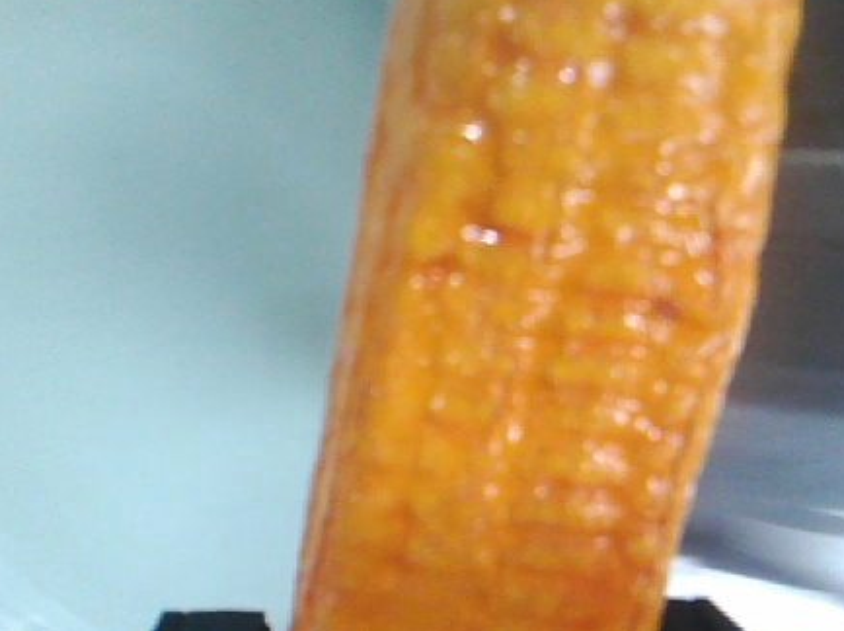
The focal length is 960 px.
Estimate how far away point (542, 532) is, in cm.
8.6
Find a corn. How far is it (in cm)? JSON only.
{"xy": [581, 123], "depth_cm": 8.1}
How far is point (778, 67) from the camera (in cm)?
8.4
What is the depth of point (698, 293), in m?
0.09
